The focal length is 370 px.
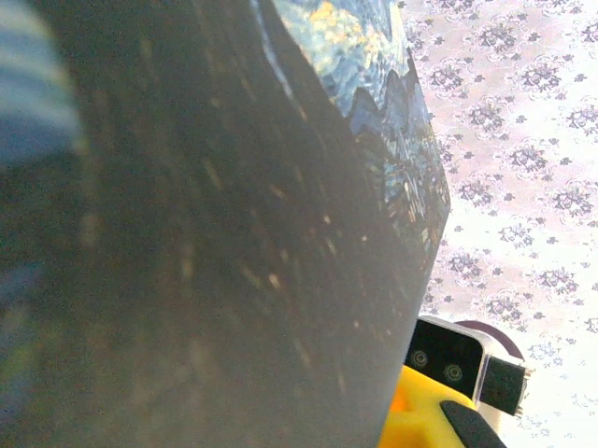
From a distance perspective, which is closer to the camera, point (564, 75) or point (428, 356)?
point (428, 356)

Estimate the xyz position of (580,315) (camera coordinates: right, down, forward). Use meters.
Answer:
(0.406, 0.133, 0.531)

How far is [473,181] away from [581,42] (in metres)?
0.232

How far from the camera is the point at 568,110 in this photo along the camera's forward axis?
1.698ft

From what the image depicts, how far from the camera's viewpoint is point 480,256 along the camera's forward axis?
1.884 ft

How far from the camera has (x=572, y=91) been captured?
0.514 meters

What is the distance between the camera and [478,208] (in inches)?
22.45

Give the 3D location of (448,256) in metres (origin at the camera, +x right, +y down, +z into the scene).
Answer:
(0.234, 0.051, 0.591)

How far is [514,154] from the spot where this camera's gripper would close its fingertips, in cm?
57.0

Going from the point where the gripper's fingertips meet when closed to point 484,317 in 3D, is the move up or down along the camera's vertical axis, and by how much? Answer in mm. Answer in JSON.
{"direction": "down", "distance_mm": 113}

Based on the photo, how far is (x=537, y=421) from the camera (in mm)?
562

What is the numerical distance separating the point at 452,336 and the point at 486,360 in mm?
19

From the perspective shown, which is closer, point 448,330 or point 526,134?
point 448,330

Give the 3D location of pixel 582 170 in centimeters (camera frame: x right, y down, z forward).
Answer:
(39.8, -7.7, 51.7)

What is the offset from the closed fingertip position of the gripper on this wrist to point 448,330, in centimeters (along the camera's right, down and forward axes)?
(7.4, 2.0, 9.7)

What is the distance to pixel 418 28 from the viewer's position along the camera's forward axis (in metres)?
0.582

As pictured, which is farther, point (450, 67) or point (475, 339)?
point (450, 67)

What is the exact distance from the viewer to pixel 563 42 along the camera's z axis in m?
0.513

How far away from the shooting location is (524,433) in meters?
0.570

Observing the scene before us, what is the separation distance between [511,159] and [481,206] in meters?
0.082

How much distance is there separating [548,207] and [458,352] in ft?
1.503

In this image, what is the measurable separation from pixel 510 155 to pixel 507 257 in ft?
0.509

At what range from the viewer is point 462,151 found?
57.3cm

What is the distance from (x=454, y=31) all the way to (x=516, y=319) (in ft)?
1.500
